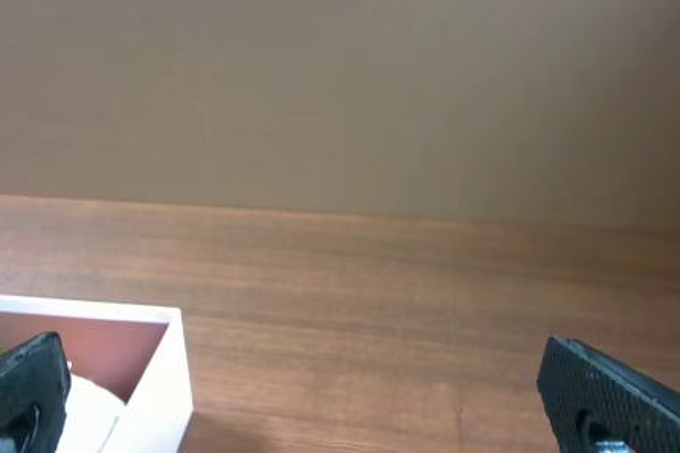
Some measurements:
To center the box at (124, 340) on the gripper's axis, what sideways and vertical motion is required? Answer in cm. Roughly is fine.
Left: 13 cm, down: 17 cm.
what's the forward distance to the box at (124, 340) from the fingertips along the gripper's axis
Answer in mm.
190 mm.
